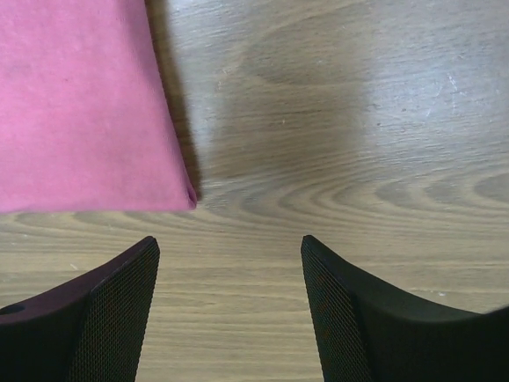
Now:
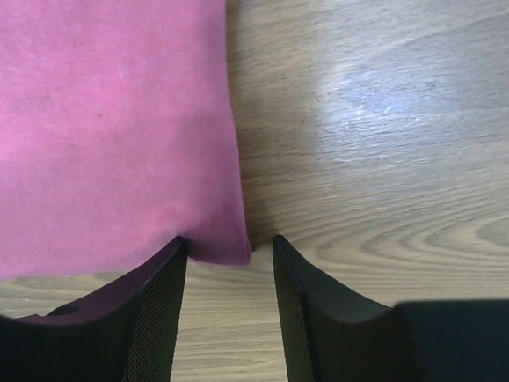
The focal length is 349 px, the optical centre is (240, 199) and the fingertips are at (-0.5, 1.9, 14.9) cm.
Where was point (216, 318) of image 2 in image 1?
[169, 260]
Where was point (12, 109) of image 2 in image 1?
[5, 75]
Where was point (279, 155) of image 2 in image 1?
[202, 118]
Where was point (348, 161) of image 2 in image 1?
[256, 125]
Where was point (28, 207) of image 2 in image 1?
[22, 154]
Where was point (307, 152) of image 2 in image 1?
[223, 116]
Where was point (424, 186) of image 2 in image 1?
[323, 148]
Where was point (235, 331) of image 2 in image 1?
[186, 273]
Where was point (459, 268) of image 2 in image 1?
[366, 225]
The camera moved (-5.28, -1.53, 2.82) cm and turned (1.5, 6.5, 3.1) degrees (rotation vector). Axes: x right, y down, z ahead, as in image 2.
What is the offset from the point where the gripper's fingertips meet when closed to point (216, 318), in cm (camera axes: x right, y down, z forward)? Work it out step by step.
Match in image 1: (169, 260)
Lens distortion: small
Without the rotation = (169, 260) rotated by (-1.5, -6.5, -3.1) degrees = (130, 276)
Shift in x = 130 - 216 = -86 px
Pixels from centre = 130 - 240 = -110 px
Depth = (focal length * move right - pixels from centre * move ahead) / shift = (349 * (-5.28) - (-110) * 2.82) / (-86) = (-1842.72 - (-310.2)) / (-86) = -1532.52 / (-86) = 17.8 cm
Right of the camera = (x - centre x) * depth / focal length = (216 - 240) * 17.8 / 349 = -1.2 cm
Down from the camera = (y - centre y) * depth / focal length = (318 - 199) * 17.8 / 349 = 6.1 cm
From the fingertips = (right, down, depth) - fingertips = (-1.2, 6.1, 17.8) - (-0.5, 1.9, 14.9) = (-0.7, 4.2, 2.9) cm
Between the fingers? no
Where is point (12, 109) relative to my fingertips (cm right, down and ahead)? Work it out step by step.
Match in image 1: (5, 75)
Lens distortion: small
Without the rotation = (5, 75) rotated by (-1.5, -6.5, -3.1) degrees = (-62, 89)
Shift in x = -62 - 12 = -74 px
Pixels from centre = -62 - 240 = -302 px
Depth = (focal length * move right - pixels from centre * move ahead) / shift = (349 * (-5.28) - (-302) * 2.82) / (-74) = (-1842.72 - (-851.64)) / (-74) = -991.08 / (-74) = 13.4 cm
Right of the camera ~ -8.9 cm
Down from the camera ~ -3.5 cm
From the fingertips = (right, down, depth) - fingertips = (-8.9, -3.5, 13.4) - (-0.5, 1.9, 14.9) = (-8.4, -5.4, -1.5) cm
Between the fingers? no
